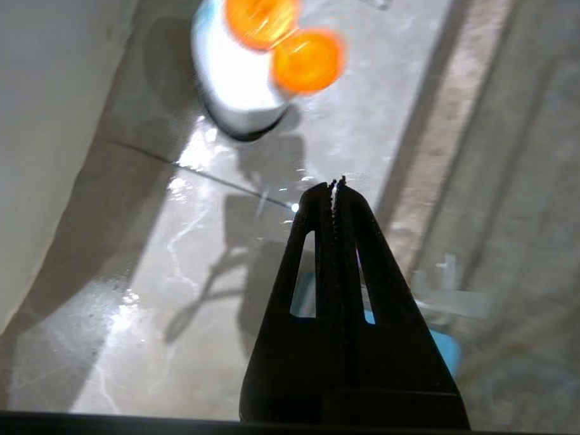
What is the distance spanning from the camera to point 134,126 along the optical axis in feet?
1.425

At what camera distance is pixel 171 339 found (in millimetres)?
446

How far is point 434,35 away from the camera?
0.475m

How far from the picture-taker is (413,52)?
473mm

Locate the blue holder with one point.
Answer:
(448, 350)

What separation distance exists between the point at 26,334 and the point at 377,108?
1.486 feet

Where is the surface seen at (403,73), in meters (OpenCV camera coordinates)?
(0.132, -0.168, 0.474)

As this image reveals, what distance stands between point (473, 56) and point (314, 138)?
218mm

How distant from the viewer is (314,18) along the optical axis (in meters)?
0.449

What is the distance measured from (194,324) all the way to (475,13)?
19.03 inches

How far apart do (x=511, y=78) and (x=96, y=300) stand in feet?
1.788

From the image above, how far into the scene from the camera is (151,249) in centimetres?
44.2

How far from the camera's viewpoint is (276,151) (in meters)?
0.461

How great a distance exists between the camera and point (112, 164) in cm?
43.3

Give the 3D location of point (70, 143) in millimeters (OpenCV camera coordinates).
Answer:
(-226, -76, 417)
